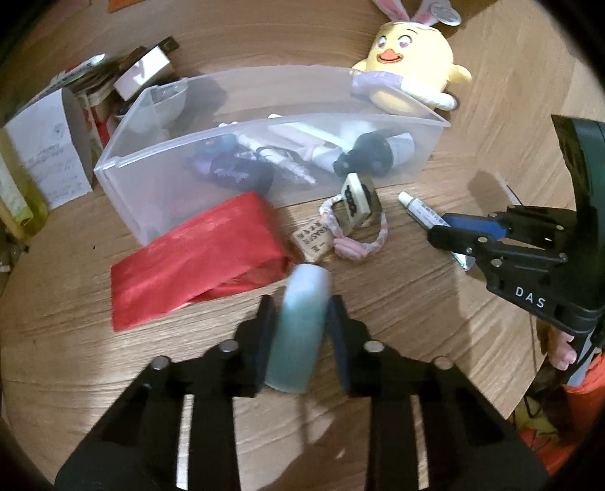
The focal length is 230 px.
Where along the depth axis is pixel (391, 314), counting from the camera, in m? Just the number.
0.131

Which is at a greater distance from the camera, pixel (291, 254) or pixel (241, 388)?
pixel (291, 254)

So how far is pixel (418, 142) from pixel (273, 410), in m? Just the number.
0.215

